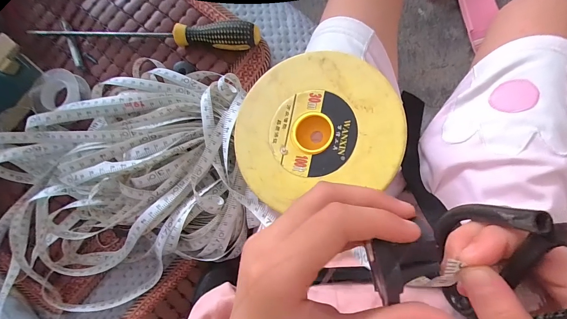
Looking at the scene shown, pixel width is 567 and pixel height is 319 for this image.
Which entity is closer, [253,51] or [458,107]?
[458,107]

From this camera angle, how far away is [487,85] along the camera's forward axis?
29.4 cm

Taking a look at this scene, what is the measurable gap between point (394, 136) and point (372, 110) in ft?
0.093

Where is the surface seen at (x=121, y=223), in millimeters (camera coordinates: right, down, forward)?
(-177, 70, 321)

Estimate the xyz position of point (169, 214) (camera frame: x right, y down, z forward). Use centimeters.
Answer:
(-12.2, 6.0, 31.6)

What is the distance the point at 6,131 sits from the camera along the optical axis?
1.130 ft

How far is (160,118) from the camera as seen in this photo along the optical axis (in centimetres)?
33.3

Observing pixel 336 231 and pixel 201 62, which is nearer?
pixel 336 231

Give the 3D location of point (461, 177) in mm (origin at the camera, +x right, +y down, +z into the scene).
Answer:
(164, 17, 271)

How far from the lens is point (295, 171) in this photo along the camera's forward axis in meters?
0.259

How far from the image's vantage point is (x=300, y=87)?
26.9 centimetres

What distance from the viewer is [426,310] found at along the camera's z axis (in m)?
0.116

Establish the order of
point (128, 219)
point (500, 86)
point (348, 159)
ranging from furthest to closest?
point (128, 219) → point (500, 86) → point (348, 159)

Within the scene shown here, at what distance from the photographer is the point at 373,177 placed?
23.9 cm

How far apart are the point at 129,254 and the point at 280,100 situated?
0.255 meters

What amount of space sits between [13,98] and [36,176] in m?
0.096

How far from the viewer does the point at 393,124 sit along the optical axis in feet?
0.789

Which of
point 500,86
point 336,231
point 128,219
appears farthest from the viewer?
point 128,219

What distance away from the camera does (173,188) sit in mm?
319

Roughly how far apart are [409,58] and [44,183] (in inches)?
31.66

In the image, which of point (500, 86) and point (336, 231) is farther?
point (500, 86)

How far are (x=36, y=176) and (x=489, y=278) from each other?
1.495 feet

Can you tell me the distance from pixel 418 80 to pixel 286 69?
24.49 inches
